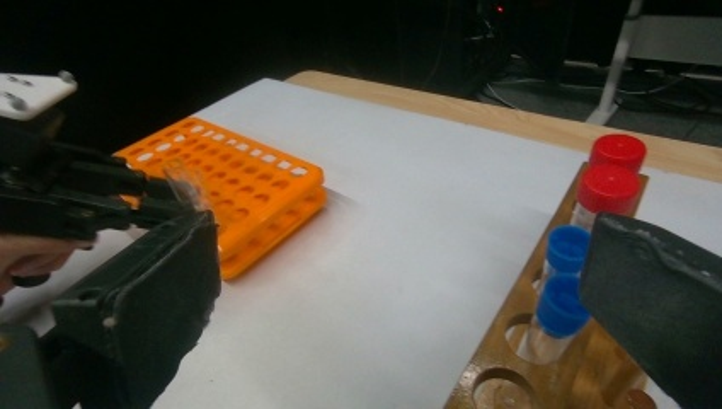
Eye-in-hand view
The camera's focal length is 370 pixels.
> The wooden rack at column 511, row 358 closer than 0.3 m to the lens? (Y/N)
Y.
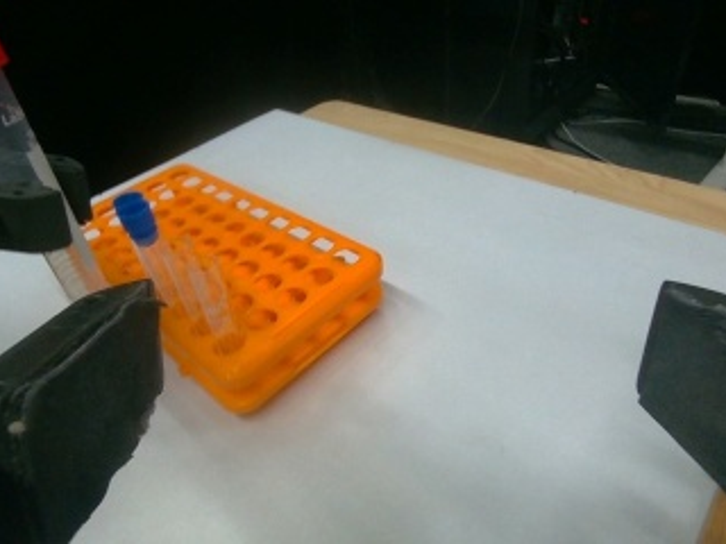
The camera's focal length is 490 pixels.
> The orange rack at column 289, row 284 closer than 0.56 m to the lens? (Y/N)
Y.
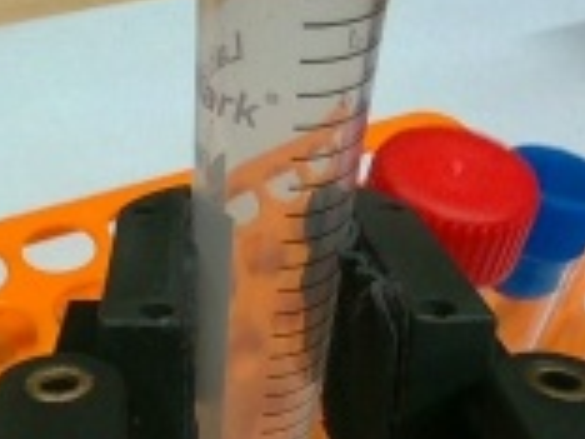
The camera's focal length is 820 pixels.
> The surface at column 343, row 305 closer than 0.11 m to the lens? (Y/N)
Y.
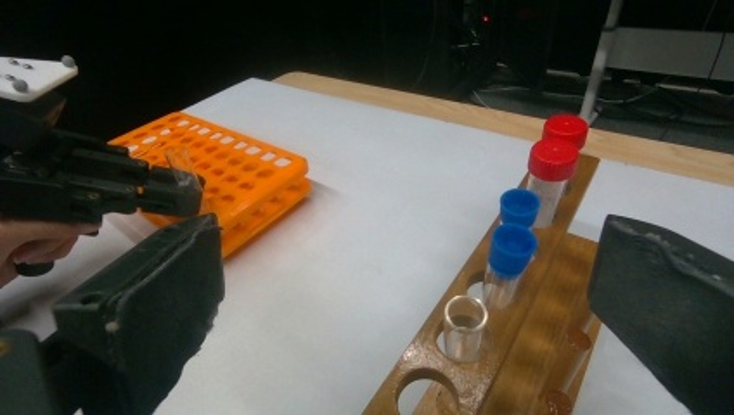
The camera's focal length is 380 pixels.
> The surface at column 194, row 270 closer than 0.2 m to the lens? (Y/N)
Y.
